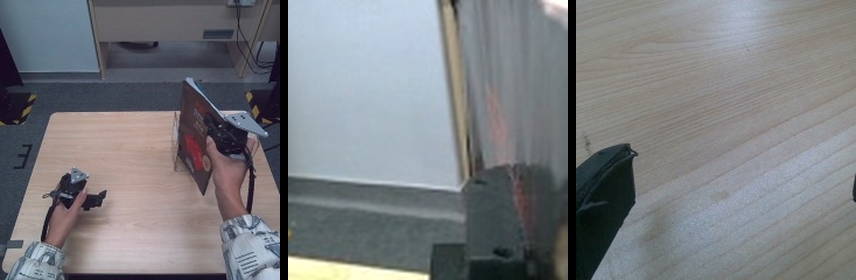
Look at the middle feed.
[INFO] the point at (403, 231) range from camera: 1.66 m
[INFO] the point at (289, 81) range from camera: 1.78 m
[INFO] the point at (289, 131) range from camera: 1.87 m
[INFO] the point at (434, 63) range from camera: 1.57 m
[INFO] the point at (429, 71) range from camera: 1.58 m
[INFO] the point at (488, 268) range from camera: 0.09 m
